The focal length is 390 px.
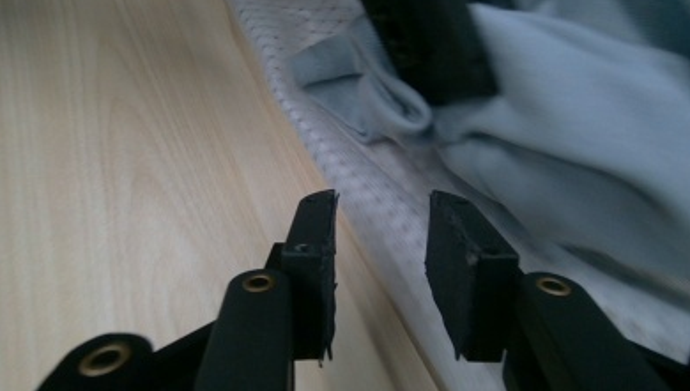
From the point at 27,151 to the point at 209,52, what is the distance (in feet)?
0.289

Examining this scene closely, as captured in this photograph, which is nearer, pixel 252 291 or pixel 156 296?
pixel 252 291

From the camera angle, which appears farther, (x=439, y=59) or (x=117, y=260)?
(x=117, y=260)

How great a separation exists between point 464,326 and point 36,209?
0.536ft

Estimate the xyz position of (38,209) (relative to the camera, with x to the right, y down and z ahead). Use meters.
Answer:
(-0.120, 0.006, 0.149)

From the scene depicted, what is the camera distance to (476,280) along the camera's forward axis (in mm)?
67

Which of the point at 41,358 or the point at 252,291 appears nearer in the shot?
the point at 252,291

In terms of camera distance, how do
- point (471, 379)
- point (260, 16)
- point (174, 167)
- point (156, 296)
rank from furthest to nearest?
point (260, 16) → point (174, 167) → point (156, 296) → point (471, 379)

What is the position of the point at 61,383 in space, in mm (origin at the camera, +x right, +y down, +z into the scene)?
(-37, 25, 50)

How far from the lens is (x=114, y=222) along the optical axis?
0.146 metres

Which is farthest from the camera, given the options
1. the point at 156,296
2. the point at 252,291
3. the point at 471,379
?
the point at 156,296

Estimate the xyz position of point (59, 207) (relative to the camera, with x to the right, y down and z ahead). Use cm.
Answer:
(-11.1, 0.5, 14.9)

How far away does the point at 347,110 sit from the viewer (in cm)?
14.3

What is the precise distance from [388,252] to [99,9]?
0.647 ft

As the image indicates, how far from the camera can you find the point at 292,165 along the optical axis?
154mm

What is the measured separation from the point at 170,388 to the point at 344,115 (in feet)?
0.352

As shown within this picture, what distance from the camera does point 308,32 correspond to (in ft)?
0.587

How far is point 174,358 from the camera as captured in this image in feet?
0.201

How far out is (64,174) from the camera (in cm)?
15.5

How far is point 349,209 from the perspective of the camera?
0.125 metres

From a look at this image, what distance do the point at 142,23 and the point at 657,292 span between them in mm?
235

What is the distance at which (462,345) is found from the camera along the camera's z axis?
0.233 feet

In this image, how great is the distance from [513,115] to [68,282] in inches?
6.02
